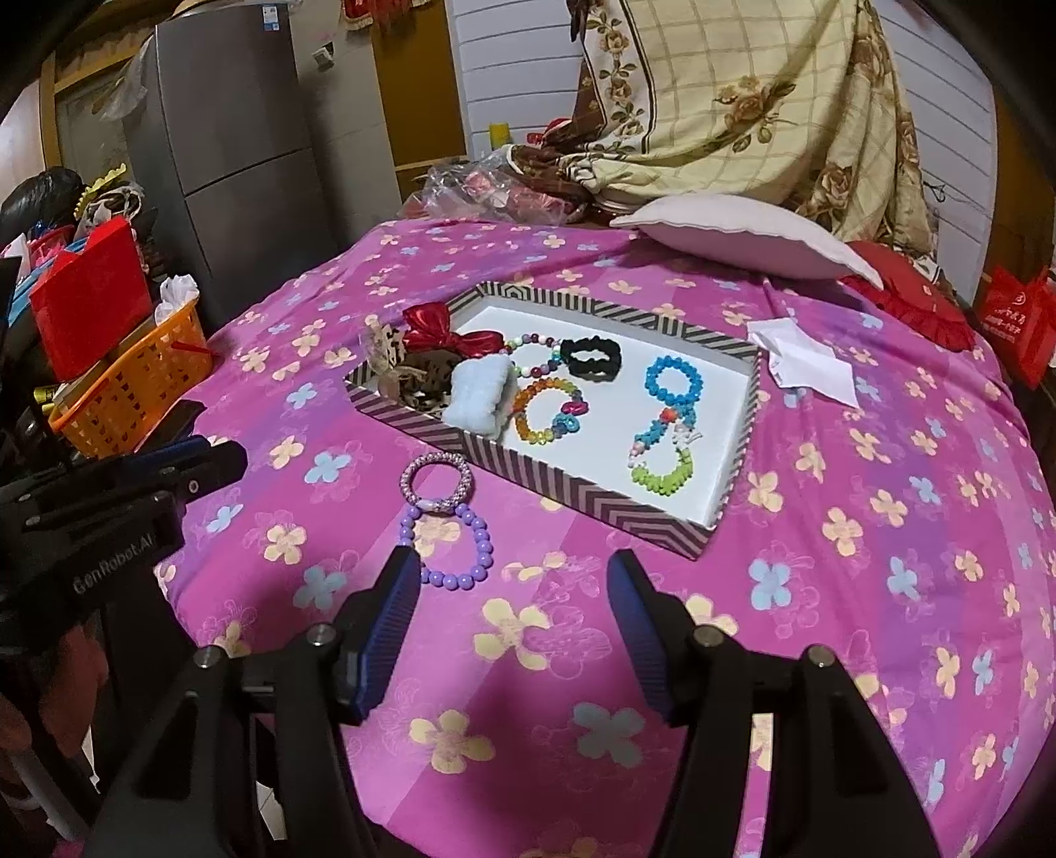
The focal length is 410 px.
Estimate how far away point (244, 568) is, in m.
0.26
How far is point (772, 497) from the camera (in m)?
0.25
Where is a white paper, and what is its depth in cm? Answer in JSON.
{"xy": [800, 362], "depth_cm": 33.0}
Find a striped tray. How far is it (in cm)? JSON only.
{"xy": [647, 523], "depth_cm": 22.9}
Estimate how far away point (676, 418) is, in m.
0.31
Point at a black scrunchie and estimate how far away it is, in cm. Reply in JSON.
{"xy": [595, 367], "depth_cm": 35.2}
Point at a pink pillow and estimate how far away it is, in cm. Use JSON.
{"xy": [724, 228], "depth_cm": 44.0}
